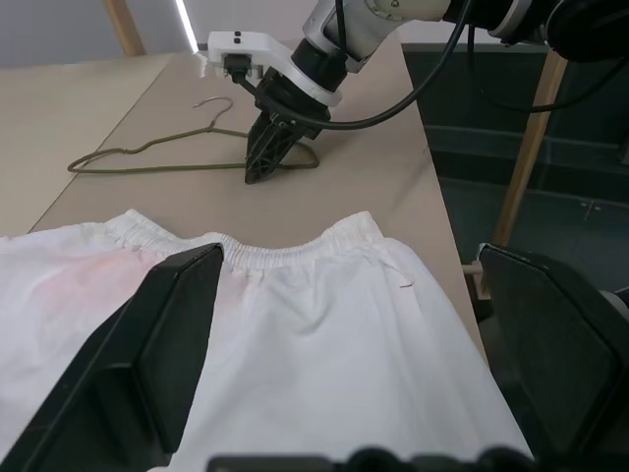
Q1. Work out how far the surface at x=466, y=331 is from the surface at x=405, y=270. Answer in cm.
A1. 5.7cm

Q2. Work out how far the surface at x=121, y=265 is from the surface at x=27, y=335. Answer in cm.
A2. 7.8cm

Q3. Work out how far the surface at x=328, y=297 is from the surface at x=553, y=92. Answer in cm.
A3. 61.1cm

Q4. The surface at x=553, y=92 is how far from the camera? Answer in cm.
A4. 63.9cm

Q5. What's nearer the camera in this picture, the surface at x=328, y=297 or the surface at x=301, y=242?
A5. the surface at x=328, y=297

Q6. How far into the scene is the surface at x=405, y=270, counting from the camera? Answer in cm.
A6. 26.7cm

